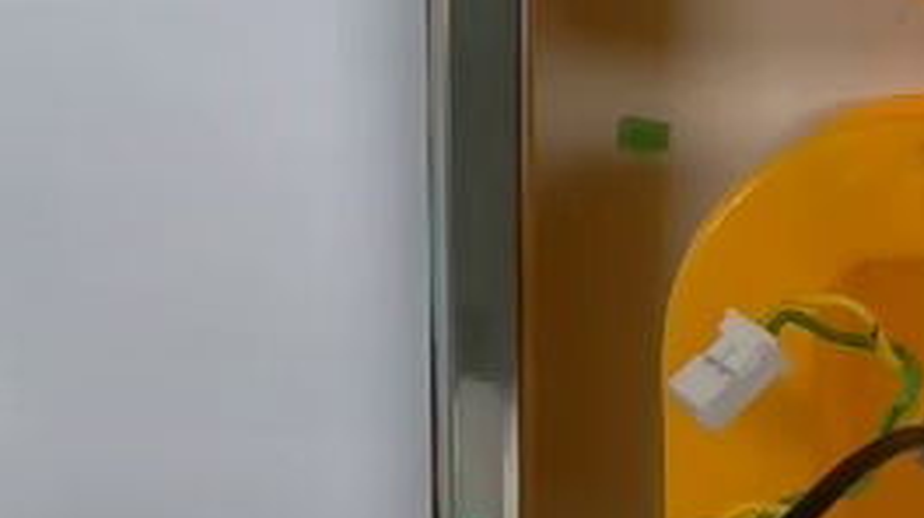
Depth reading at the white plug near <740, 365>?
roughly 14.3 centimetres
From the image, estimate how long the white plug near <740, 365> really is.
roughly 1.2 centimetres
